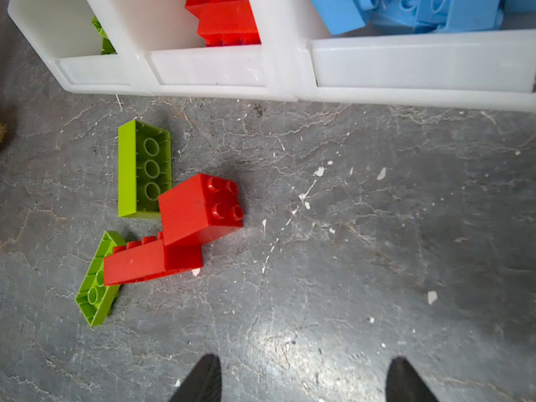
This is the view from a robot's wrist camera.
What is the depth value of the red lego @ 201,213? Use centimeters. 19.3 cm.
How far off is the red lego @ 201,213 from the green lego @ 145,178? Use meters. 0.075 m.
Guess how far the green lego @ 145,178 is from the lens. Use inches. 9.4 in.
